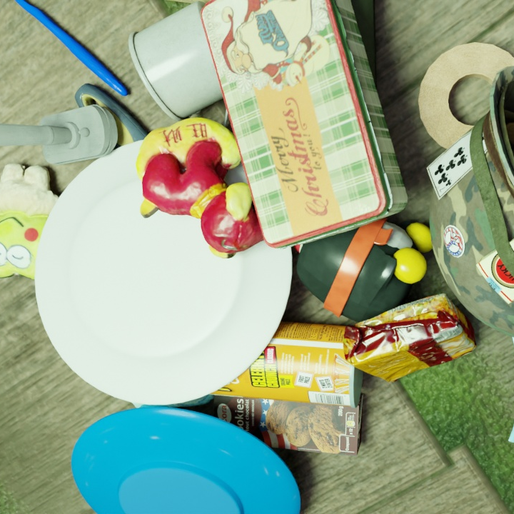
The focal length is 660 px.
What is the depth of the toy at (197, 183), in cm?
54.6
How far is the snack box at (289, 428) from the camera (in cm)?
64.0
